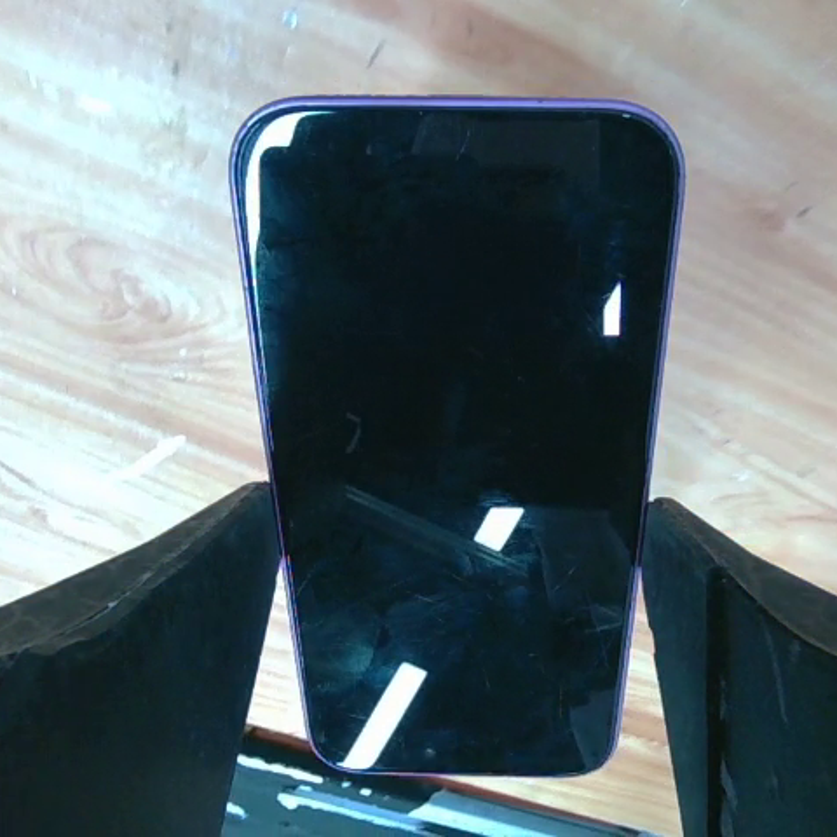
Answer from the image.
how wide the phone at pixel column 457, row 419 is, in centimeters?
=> I'd put it at 6.7 cm.
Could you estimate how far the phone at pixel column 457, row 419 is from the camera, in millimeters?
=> Approximately 127 mm.
